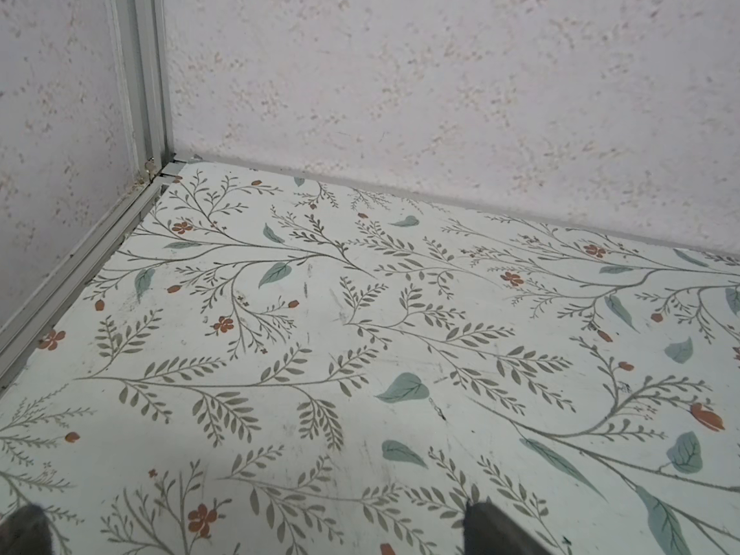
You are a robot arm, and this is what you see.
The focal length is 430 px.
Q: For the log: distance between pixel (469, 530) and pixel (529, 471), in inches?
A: 6.6 inches.
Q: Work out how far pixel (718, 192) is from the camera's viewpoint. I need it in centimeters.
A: 47.1 centimeters.
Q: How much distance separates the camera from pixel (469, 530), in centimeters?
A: 10.2 centimeters.
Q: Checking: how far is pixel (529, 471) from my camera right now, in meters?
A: 0.252 meters.
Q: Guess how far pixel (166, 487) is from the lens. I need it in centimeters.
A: 19.4 centimeters.
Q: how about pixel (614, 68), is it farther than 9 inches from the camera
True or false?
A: True.
